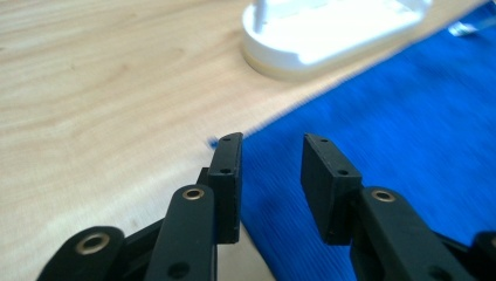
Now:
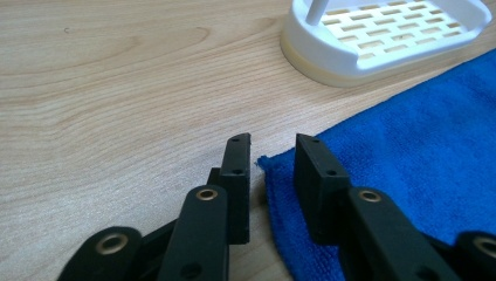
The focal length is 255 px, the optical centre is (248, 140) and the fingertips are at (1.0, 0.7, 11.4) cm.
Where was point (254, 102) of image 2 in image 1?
[221, 101]
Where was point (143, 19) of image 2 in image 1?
[130, 49]
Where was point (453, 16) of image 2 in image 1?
[399, 2]
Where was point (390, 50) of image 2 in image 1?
[335, 43]
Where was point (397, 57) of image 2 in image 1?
[341, 48]
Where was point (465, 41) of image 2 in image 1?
[411, 23]
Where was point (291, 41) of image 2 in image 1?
[247, 48]
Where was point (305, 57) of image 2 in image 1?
[259, 60]
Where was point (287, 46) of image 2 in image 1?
[245, 52]
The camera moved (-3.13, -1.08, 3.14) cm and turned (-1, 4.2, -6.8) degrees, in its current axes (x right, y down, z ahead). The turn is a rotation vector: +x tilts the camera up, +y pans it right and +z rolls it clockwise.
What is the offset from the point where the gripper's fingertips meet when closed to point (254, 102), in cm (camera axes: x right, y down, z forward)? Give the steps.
Match in image 1: (221, 101)
Lens distortion: small
Corrected for the turn = (221, 101) rotated by (1, -4.2, 6.8) degrees = (207, 92)
Parallax in x = 207 − 254 = -47 px
Pixels from centre = 207 − 248 = -41 px
Depth = (focal length × move right − pixels from centre × move ahead) / parallax = (255 × (-3.13) − (-41) × 3.14) / (-47) = (-798.15 − (-128.74)) / (-47) = -669.41 / (-47) = 14.2 cm
Right of the camera = (x − centre x) × depth / focal length = (254 − 248) × 14.2 / 255 = 0.3 cm
Down from the camera = (y − centre y) × depth / focal length = (102 − 140) × 14.2 / 255 = -2.1 cm
Offset = (right, down, depth) − fingertips = (0.3, -2.1, 14.2) − (1.0, 0.7, 11.4) = (-0.7, -2.8, 2.8) cm
If I closed now, would that point be between the fingertips? no
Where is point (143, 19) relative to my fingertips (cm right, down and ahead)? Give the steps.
Match in image 1: (130, 49)
Lens distortion: small
Corrected for the turn = (130, 49) rotated by (1, -4.2, 6.8) degrees = (118, 25)
Parallax in x = 118 − 143 = -25 px
Pixels from centre = 118 − 248 = -130 px
Depth = (focal length × move right − pixels from centre × move ahead) / parallax = (255 × (-3.13) − (-130) × 3.14) / (-25) = (-798.15 − (-408.2)) / (-25) = -389.95 / (-25) = 15.6 cm
Right of the camera = (x − centre x) × depth / focal length = (143 − 248) × 15.6 / 255 = -6.4 cm
Down from the camera = (y − centre y) × depth / focal length = (19 − 140) × 15.6 / 255 = -7.4 cm
Offset = (right, down, depth) − fingertips = (-6.4, -7.4, 15.6) − (1.0, 0.7, 11.4) = (-7.4, -8.1, 4.2) cm
If I closed now, would that point be between the fingertips? no
